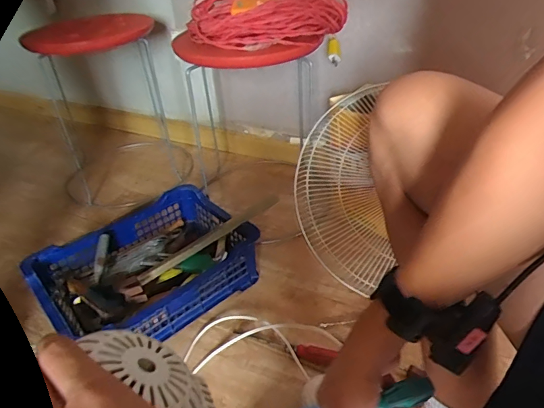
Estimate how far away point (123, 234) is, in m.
0.752
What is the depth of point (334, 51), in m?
0.890
